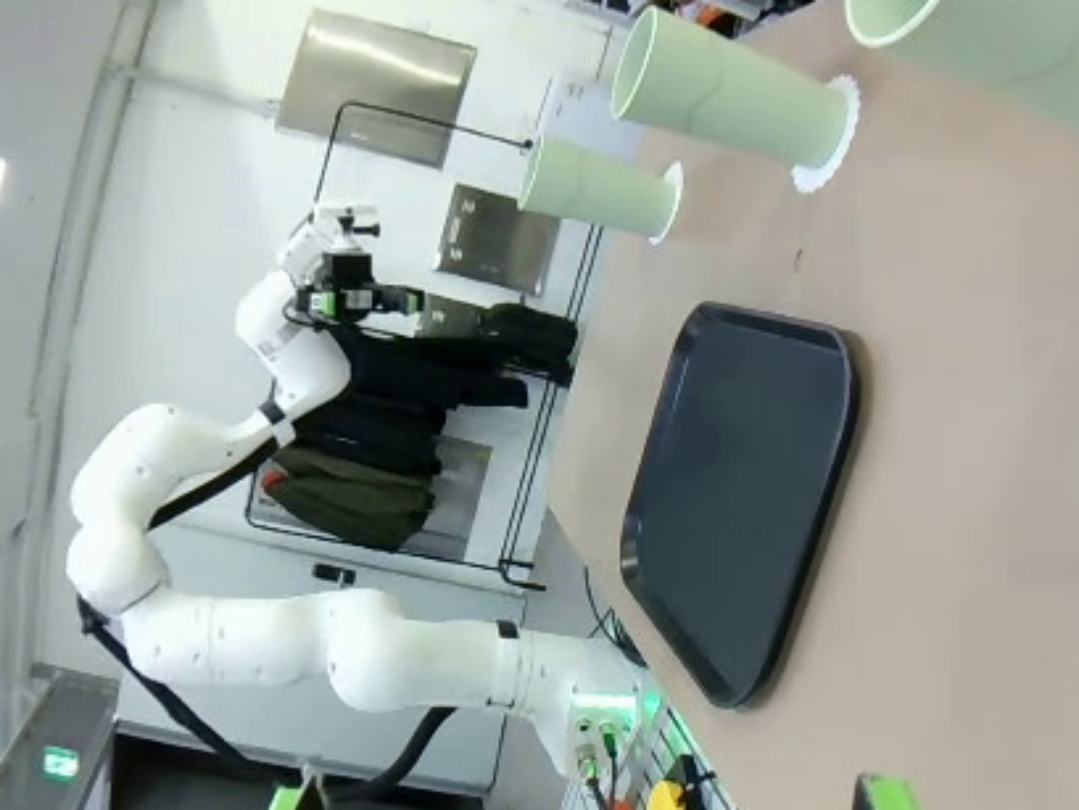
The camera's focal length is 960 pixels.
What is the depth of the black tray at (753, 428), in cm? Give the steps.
Real size ≈ 26.6 cm
Edges: (685, 663), (784, 318)
Apparent size = √((784 − 685)² + (663 − 318)²) = 359 px
Distance from the camera = focal length × real size / apparent size = 960 × 26.6 / 359 = 71.1 cm
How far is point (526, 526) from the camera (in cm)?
471.2
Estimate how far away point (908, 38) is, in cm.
26.8
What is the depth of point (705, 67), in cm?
62.2
